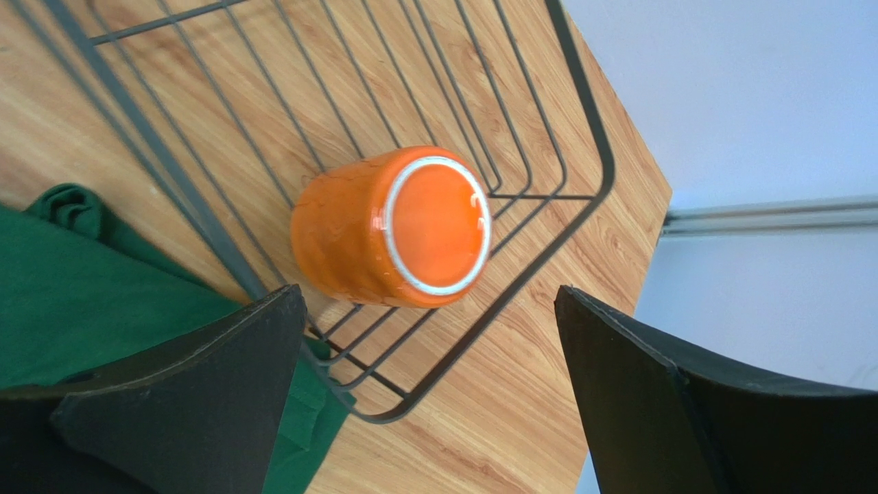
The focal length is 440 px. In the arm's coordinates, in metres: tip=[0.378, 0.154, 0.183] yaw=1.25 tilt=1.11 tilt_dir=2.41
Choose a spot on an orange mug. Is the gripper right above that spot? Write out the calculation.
Orange mug: pixel (392, 215)
Going straight down, the gripper lands at: (270, 290)
Error right in the picture ≈ 0.018 m
Error up in the picture ≈ 0.035 m
Picture right, in the arm's axes = (cos(yaw), sin(yaw)) = (cos(1.25), sin(1.25)) = (0.315, 0.949)
Picture up, in the arm's axes = (-sin(yaw), cos(yaw)) = (-0.949, 0.315)
Move = error right × picture right + error up × picture up = 0.018 × (0.315, 0.949) + 0.035 × (-0.949, 0.315) = (-0.028, 0.028) m
Goal = tip + move = (0.378, 0.154) + (-0.028, 0.028) = (0.350, 0.182) m
Distance to move = √((-0.028)² + 0.028²) = 0.040 m
Lined up (within 0.02 m)? 0.040 ≥ 0.02, so no
